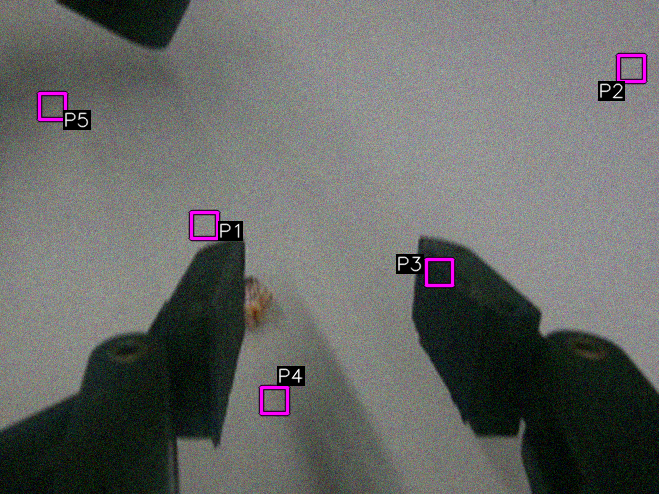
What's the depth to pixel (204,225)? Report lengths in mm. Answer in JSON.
{"answer_mm": 167}
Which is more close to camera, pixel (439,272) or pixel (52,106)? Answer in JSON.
{"answer": "pixel (439,272)"}
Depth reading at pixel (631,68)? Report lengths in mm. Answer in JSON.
{"answer_mm": 230}
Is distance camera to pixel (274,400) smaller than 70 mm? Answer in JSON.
{"answer": false}
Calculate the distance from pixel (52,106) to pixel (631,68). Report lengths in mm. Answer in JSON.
{"answer_mm": 280}
